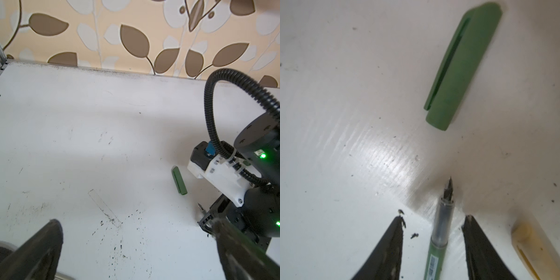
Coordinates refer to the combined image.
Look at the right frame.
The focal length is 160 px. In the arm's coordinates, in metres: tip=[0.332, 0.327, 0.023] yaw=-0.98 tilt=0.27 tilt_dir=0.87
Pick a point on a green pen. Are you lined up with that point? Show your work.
Green pen: at (437, 230)
Where the gripper would land: (433, 210)
Error right in the picture ≈ 0.004 m
Error up in the picture ≈ -0.011 m
Picture right, in the arm's axes = (cos(yaw), sin(yaw)) = (cos(-0.98), sin(-0.98)) = (0.557, -0.830)
Picture up, in the arm's axes = (-sin(yaw), cos(yaw)) = (0.830, 0.557)
Move = error right × picture right + error up × picture up = 0.004 × (0.557, -0.830) + (-0.011) × (0.830, 0.557) = (-0.007, -0.009) m
New position = tip + move = (0.332, 0.327) + (-0.007, -0.009) = (0.325, 0.318) m
Distance to move = √((-0.007)² + (-0.009)²) = 0.011 m
Lined up (within 0.02 m)? 0.011 < 0.02, so yes
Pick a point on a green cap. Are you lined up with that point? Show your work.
Green cap: at (462, 65)
Where the gripper would land: (433, 210)
Error right in the picture ≈ 0.016 m
Error up in the picture ≈ 0.085 m
Picture right, in the arm's axes = (cos(yaw), sin(yaw)) = (cos(-0.98), sin(-0.98)) = (0.557, -0.830)
Picture up, in the arm's axes = (-sin(yaw), cos(yaw)) = (0.830, 0.557)
Move = error right × picture right + error up × picture up = 0.016 × (0.557, -0.830) + 0.085 × (0.830, 0.557) = (0.079, 0.034) m
New position = tip + move = (0.332, 0.327) + (0.079, 0.034) = (0.411, 0.361) m
Distance to move = √(0.079² + 0.034²) = 0.086 m
Lined up (within 0.02 m)? 0.086 ≥ 0.02, so no
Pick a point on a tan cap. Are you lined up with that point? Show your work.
Tan cap: at (538, 252)
Where the gripper would land: (433, 210)
Error right in the picture ≈ 0.066 m
Error up in the picture ≈ -0.018 m
Picture right, in the arm's axes = (cos(yaw), sin(yaw)) = (cos(-0.98), sin(-0.98)) = (0.557, -0.830)
Picture up, in the arm's axes = (-sin(yaw), cos(yaw)) = (0.830, 0.557)
Move = error right × picture right + error up × picture up = 0.066 × (0.557, -0.830) + (-0.018) × (0.830, 0.557) = (0.022, -0.065) m
New position = tip + move = (0.332, 0.327) + (0.022, -0.065) = (0.354, 0.262) m
Distance to move = √(0.022² + (-0.065)²) = 0.069 m
Lined up (within 0.02 m)? 0.069 ≥ 0.02, so no
